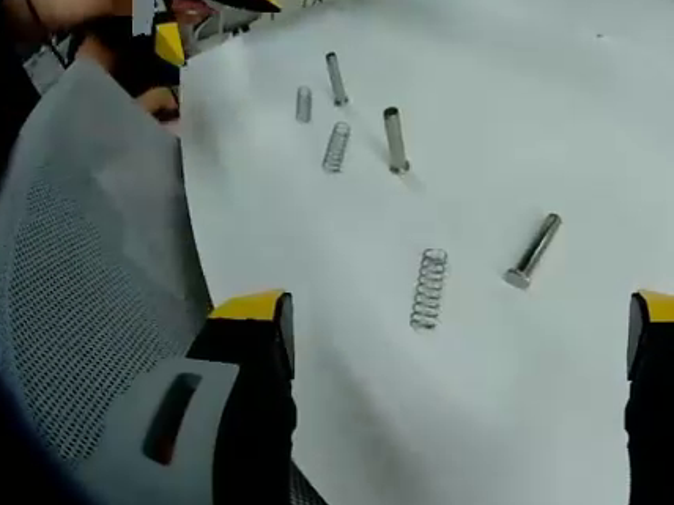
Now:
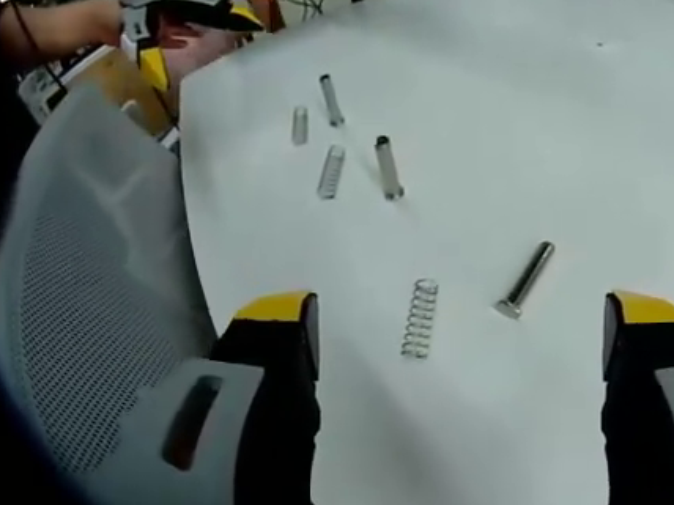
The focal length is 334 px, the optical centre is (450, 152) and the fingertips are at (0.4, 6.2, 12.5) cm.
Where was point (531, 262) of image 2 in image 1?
[538, 233]
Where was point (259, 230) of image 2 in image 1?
[263, 203]
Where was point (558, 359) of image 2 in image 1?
[567, 332]
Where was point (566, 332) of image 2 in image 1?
[574, 300]
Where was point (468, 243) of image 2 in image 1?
[474, 215]
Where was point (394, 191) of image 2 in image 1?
[400, 165]
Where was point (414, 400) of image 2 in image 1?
[424, 371]
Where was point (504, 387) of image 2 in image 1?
[516, 354]
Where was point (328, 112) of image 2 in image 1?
[333, 92]
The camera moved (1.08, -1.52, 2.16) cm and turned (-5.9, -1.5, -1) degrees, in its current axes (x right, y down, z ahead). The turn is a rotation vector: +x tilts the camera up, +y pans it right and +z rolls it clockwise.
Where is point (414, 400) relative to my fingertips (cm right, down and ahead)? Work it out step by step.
Match in image 1: (424, 371)
Lens distortion: too large to triangulate
Depth by eye ~ 15.2 cm
Right of the camera ~ -2.1 cm
Down from the camera ~ 14.3 cm
From the fingertips = (right, down, depth) - fingertips = (-2.1, 14.3, 15.2) - (0.4, 6.2, 12.5) = (-2.5, 8.1, 2.7) cm
Would closing now pinch that exact spot? no
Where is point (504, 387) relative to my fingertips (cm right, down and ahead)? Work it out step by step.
Match in image 1: (516, 354)
Lens distortion: too large to triangulate
Depth by eye ~ 15.6 cm
Right of the camera ~ 3.1 cm
Down from the camera ~ 13.6 cm
From the fingertips = (right, down, depth) - fingertips = (3.1, 13.6, 15.6) - (0.4, 6.2, 12.5) = (2.7, 7.4, 3.1) cm
Would closing now pinch that exact spot? no
